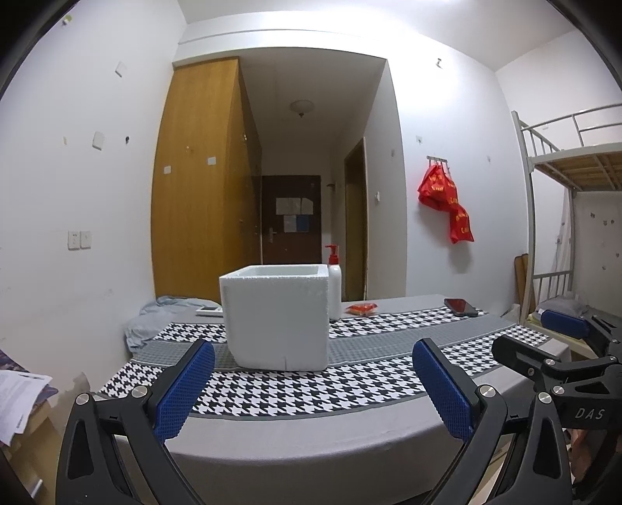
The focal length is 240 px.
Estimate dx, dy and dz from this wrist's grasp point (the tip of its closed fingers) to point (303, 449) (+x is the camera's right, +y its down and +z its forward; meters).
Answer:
(-0.010, 0.159, 0.075)

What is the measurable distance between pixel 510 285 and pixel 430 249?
1.154m

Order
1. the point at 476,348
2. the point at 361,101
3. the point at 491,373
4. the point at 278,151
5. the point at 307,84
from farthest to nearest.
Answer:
the point at 278,151, the point at 361,101, the point at 307,84, the point at 476,348, the point at 491,373

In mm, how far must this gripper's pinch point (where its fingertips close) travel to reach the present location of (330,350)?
349

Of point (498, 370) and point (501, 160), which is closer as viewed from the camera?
point (498, 370)

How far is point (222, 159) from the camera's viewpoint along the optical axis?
1456 mm

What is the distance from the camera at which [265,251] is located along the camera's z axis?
408.3cm

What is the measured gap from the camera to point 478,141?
1548mm

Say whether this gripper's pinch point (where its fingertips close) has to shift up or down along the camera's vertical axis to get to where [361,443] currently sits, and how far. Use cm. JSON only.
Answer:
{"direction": "down", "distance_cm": 15.7}

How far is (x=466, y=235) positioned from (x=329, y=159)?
3.120 meters

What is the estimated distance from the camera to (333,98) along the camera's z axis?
7.267ft

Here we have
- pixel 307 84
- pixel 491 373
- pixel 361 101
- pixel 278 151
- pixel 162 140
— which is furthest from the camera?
pixel 278 151

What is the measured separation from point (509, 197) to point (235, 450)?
263.4 centimetres

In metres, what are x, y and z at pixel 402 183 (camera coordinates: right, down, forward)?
(0.653, -0.637, 1.587)

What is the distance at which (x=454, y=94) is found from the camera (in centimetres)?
145.9

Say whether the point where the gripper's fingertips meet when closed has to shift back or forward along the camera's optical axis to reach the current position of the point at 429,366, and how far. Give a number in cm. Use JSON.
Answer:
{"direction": "back", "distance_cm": 4.0}

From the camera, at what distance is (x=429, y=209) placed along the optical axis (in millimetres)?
1567

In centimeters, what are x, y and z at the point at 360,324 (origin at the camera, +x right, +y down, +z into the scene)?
(12.1, 13.7, 58.4)

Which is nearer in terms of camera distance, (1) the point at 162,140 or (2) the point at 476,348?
(2) the point at 476,348

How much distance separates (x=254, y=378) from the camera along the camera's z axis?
353 millimetres

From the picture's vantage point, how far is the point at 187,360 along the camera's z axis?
3.47 inches

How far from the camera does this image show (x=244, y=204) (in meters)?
2.339

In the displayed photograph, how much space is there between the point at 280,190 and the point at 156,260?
2.874m

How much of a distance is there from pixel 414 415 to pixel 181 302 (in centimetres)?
160.7

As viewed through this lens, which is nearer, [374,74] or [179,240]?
[179,240]

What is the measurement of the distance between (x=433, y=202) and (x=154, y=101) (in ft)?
7.258

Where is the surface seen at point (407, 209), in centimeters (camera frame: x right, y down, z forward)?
(66.6, -43.0, 155.0)
